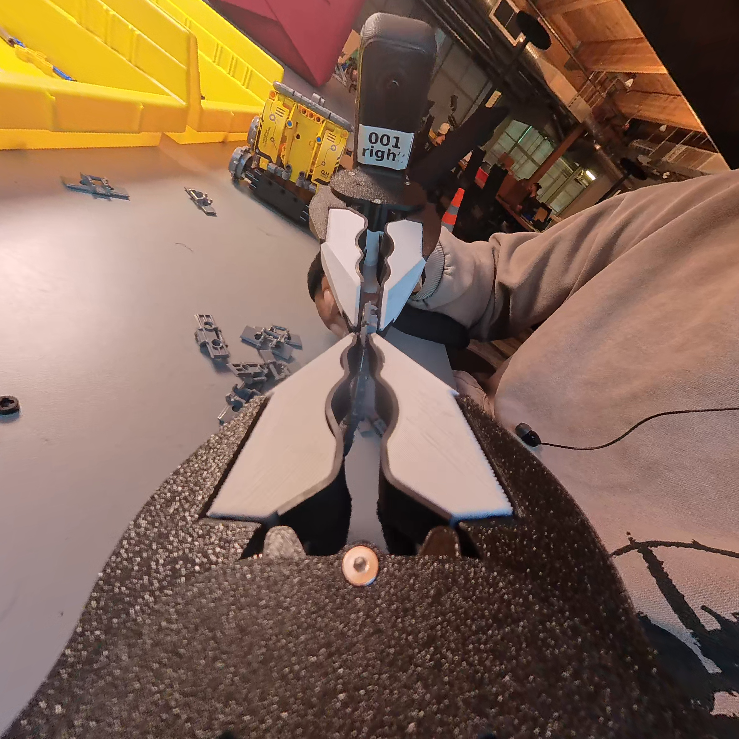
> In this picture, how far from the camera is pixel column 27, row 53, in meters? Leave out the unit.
0.282
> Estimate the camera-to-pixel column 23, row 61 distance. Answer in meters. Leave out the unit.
0.283
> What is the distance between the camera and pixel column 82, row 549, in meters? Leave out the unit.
0.118
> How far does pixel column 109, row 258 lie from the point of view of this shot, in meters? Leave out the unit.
0.207
